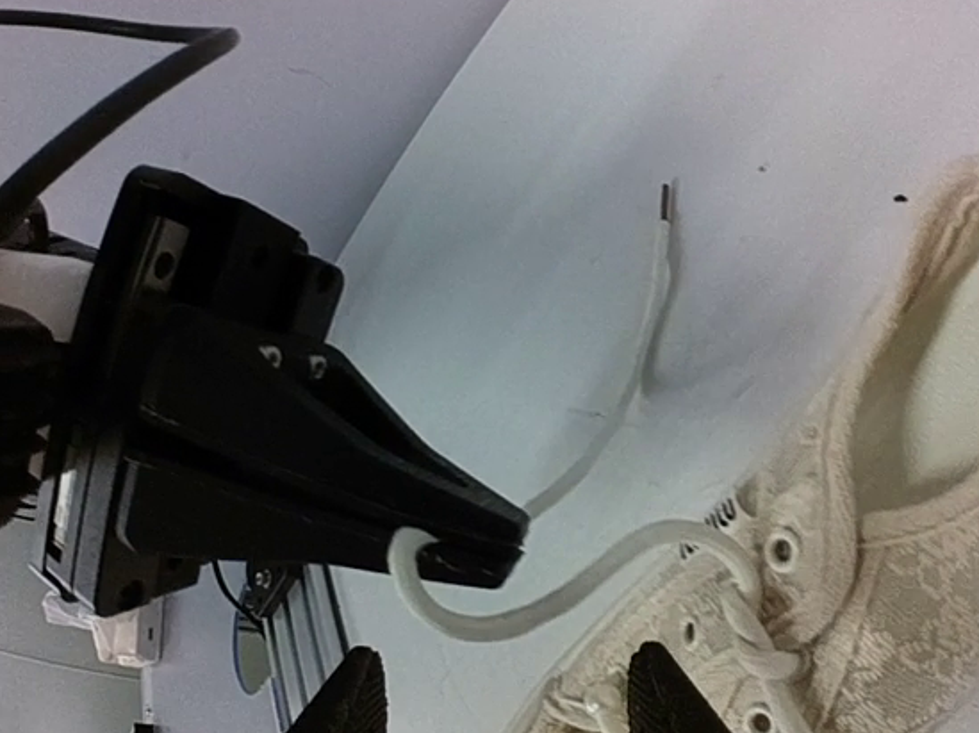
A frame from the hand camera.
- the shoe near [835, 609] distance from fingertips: 0.06 meters
